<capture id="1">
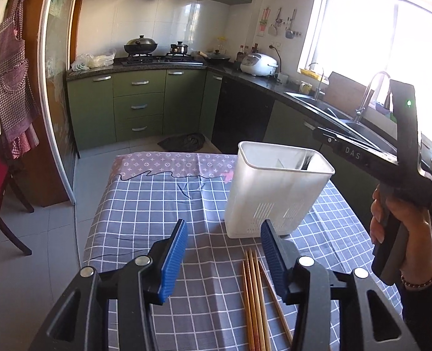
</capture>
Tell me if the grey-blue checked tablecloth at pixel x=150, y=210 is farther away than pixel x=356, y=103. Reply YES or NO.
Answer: NO.
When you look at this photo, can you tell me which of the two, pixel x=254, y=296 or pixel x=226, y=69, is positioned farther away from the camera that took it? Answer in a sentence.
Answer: Checking pixel x=254, y=296 against pixel x=226, y=69, the farther from the camera turns out to be pixel x=226, y=69.
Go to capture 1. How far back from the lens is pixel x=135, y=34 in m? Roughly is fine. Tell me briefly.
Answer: The z-distance from the camera to pixel x=135, y=34 is 1.5 metres.
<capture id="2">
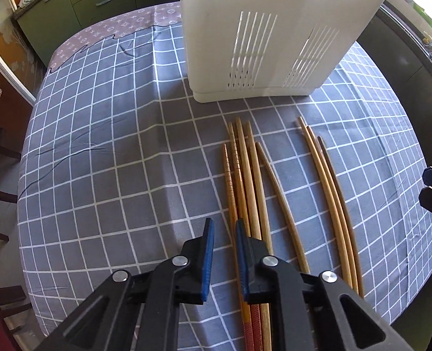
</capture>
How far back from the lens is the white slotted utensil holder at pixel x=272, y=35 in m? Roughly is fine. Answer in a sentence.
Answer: Along the camera's viewing axis, the white slotted utensil holder at pixel x=272, y=35 is 0.1 metres out.
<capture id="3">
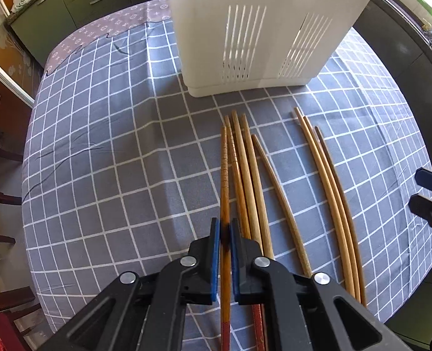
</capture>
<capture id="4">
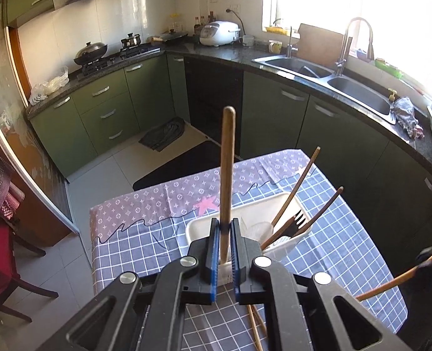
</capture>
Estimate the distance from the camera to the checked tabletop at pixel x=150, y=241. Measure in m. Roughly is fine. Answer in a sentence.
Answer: The checked tabletop at pixel x=150, y=241 sits 0.4 metres from the camera.
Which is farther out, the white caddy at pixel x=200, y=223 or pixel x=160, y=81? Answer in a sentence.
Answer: Comparing how far the white caddy at pixel x=200, y=223 and pixel x=160, y=81 are from the camera, the farther is pixel x=160, y=81.
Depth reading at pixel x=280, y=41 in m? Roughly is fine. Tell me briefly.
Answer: The image puts pixel x=280, y=41 at a depth of 1.2 metres.
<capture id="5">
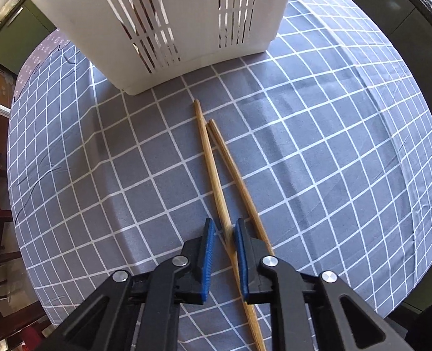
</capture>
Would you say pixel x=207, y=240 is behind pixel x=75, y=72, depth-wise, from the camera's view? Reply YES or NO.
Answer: NO.
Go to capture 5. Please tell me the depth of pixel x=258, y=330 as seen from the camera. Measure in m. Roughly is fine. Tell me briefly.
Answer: The range from the camera to pixel x=258, y=330 is 0.1 metres.
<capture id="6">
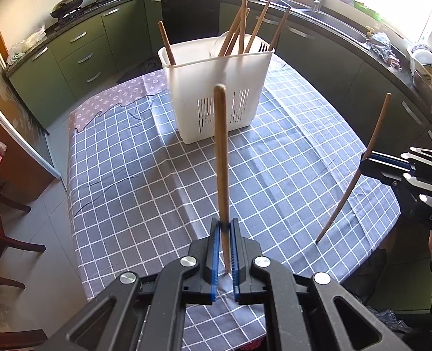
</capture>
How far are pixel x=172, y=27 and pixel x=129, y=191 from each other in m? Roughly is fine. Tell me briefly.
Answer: The Euclidean distance from pixel x=172, y=27 to pixel x=129, y=191 measures 1.5 metres.
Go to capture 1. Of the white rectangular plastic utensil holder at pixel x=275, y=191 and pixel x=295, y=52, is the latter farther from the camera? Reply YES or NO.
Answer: YES.
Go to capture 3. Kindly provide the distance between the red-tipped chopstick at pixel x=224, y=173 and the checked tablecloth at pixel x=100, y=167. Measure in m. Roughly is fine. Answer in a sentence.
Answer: distance from the red-tipped chopstick at pixel x=224, y=173 to the checked tablecloth at pixel x=100, y=167 is roughly 0.1 metres
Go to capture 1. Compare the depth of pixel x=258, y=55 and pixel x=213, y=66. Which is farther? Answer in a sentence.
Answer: Of pixel x=258, y=55 and pixel x=213, y=66, the more distant from the viewpoint is pixel x=213, y=66.
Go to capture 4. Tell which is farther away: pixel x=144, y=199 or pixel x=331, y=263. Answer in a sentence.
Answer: Between pixel x=144, y=199 and pixel x=331, y=263, the more distant from the lens is pixel x=144, y=199.
